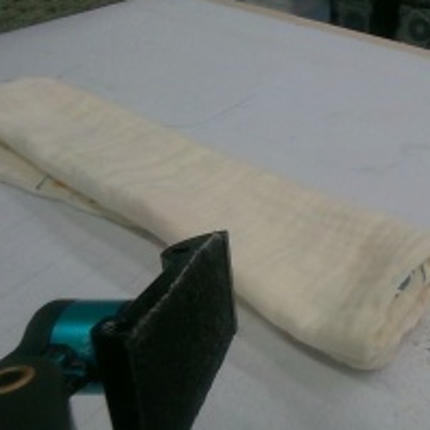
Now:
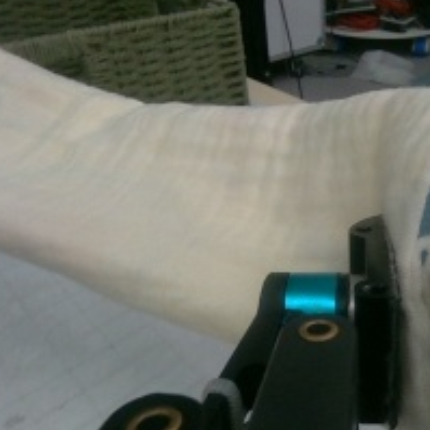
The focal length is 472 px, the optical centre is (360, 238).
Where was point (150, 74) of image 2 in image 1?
out of view
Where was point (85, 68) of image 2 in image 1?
out of view
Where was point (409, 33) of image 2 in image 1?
out of view
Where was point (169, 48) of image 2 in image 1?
out of view
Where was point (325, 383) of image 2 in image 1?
on the gripper
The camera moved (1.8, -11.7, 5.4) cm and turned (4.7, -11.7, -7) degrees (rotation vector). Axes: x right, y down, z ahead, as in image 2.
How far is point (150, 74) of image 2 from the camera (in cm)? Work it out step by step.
Match in image 1: out of view, so can't triangulate
Depth by eye ≈ 41.6 cm
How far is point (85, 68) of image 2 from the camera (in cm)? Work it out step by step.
Match in image 1: out of view, so can't triangulate
Depth by eye ≈ 37.7 cm
